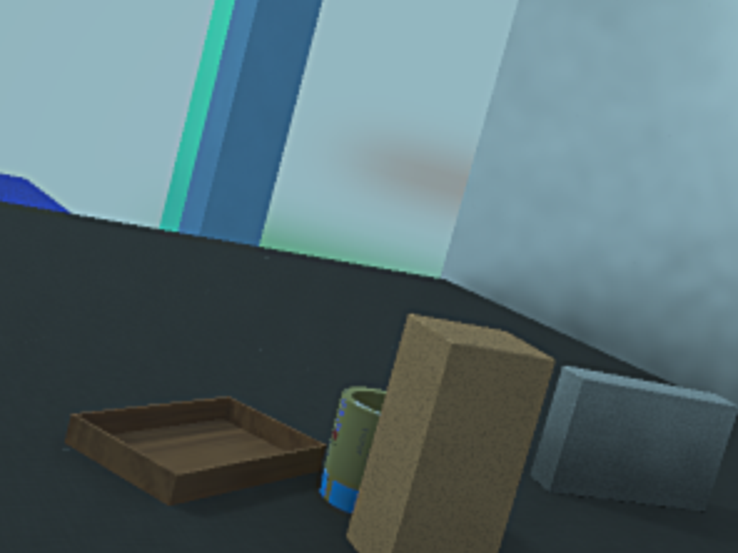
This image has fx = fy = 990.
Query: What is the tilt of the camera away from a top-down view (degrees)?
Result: 82
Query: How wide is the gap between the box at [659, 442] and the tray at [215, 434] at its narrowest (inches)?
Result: 6
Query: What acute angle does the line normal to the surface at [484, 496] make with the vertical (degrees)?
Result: 90
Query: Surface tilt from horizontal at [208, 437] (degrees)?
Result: 0
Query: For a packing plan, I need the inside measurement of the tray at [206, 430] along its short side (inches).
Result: 3
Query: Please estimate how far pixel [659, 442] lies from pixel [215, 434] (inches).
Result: 11
